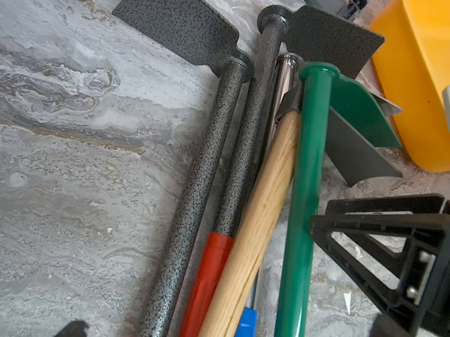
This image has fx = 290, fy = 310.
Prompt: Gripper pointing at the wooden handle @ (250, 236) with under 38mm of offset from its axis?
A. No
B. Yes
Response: A

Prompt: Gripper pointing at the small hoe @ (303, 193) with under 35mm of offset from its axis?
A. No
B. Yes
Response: A

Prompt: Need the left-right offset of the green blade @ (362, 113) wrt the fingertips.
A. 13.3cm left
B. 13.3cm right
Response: B

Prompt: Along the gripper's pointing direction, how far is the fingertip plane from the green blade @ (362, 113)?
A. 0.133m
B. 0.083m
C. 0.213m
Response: C

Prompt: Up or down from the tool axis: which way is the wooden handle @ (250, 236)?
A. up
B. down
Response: B

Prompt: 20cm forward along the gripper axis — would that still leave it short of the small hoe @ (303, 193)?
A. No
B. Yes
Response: A

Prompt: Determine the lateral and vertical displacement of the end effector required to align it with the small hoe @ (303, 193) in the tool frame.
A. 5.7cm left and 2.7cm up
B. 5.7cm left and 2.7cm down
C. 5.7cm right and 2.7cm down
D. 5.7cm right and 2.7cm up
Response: C

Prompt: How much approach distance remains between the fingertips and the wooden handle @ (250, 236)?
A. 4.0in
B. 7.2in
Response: A

